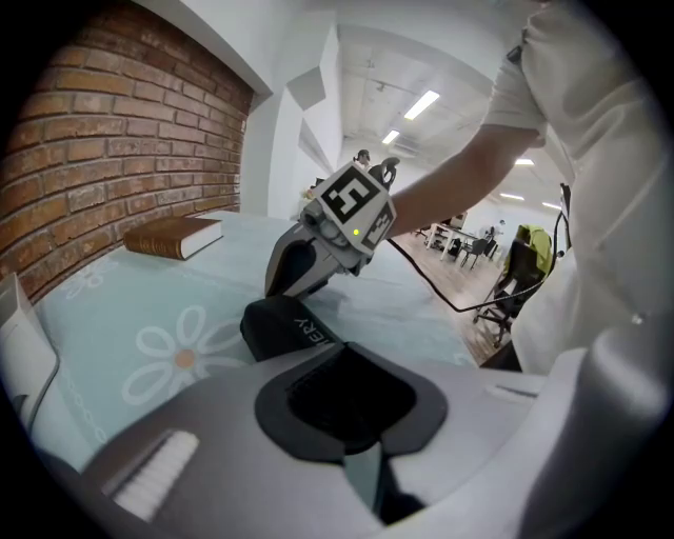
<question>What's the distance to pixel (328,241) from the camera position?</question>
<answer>About 19.5 cm</answer>
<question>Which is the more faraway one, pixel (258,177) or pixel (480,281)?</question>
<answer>Pixel (480,281)</answer>
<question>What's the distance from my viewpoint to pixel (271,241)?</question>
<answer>About 42.3 cm</answer>
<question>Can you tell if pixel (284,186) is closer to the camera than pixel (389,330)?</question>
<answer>No</answer>
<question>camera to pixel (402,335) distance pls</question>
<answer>About 21.3 cm</answer>
